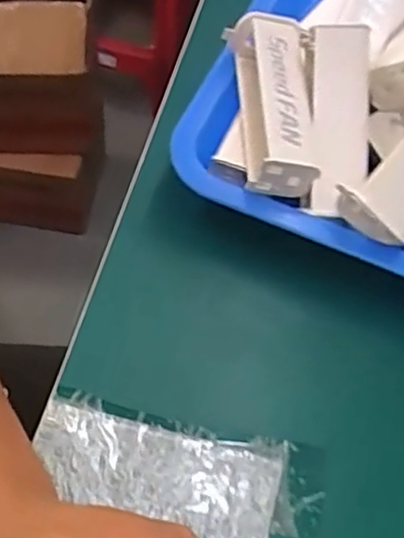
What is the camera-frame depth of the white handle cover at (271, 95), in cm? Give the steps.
Edge pixels: (262, 12), (283, 198)
Physical size parallel to the image plane ≈ 10.3 cm
Apparent size = sqrt((283 - 262)^2 + (198 - 12)^2) = 187 px
Focal length ≈ 640 px
Depth = focal length * physical size / apparent size = 640 * 10.3 / 187 = 35.3 cm
